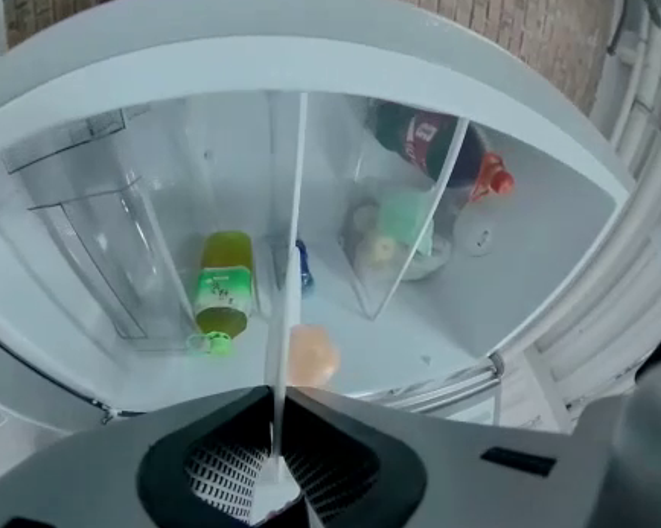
The depth at the spot at <407, 169> is 39.3 cm.
The depth at the spot at <253, 206> is 53.4 cm.
The depth at the spot at <157, 286> is 26.1 cm.
The depth at the spot at <89, 422> is 19.2 cm.
The depth at the spot at <270, 209> is 55.3 cm.
The depth at the spot at <110, 397> is 23.2 cm.
Measured from the camera, the spot at <226, 166> is 44.9 cm away.
The spot at <253, 206> lies at a distance from the spot at <270, 209> of about 4.3 cm.
